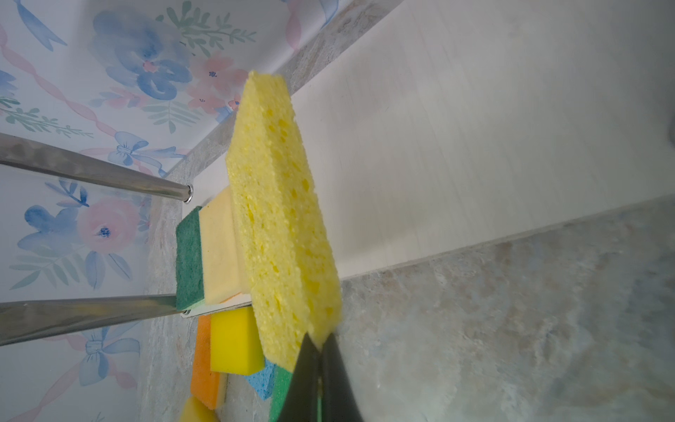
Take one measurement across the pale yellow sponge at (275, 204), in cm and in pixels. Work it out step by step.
Physical span ≈ 10.1 cm
Edge pixels: (247, 80), (305, 333)
Apparent span = sqrt((305 - 247)^2 + (333 - 80)^2) = 260 px
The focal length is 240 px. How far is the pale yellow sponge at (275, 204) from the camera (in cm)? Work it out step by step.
Distance from the camera = focal length * physical span / apparent span = 240 * 10.1 / 260 = 9.3 cm
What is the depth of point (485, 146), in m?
0.149
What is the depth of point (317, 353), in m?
0.079
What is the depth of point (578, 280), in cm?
16.0
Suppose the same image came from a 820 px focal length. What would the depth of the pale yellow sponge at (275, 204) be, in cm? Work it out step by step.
Distance from the camera = focal length * physical span / apparent span = 820 * 10.1 / 260 = 31.9 cm
